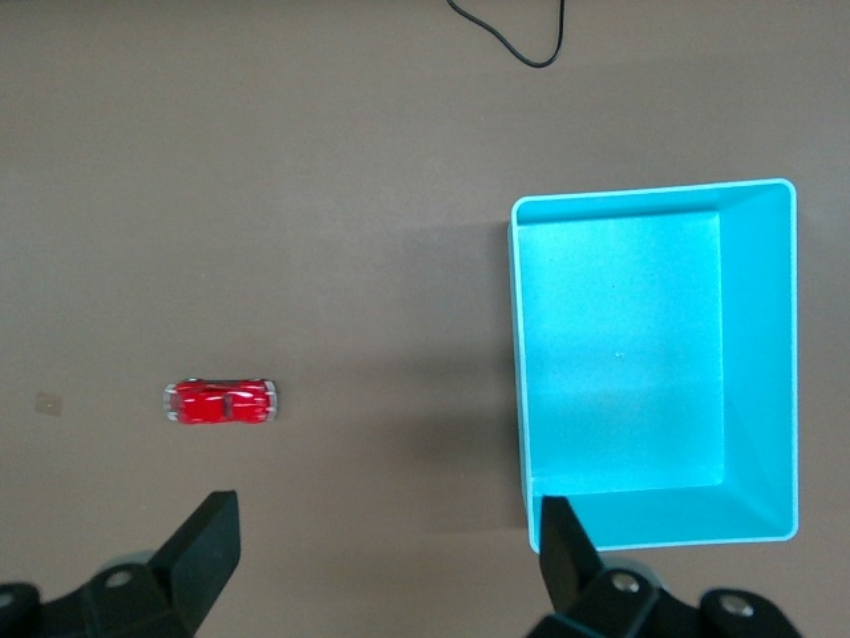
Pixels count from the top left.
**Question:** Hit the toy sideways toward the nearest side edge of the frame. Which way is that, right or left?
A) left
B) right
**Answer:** A

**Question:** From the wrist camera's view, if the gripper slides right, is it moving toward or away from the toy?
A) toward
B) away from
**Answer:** B

